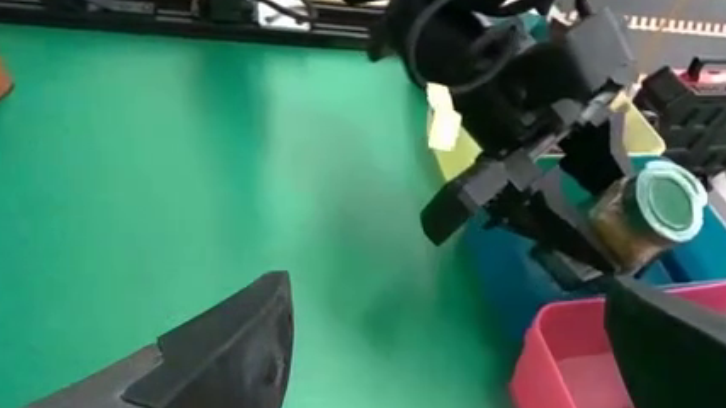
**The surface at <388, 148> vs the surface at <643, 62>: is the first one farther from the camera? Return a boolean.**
False

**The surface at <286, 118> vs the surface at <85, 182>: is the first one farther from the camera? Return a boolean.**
True

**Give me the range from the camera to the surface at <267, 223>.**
41.5 centimeters.

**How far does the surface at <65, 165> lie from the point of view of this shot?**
42.2 centimeters.

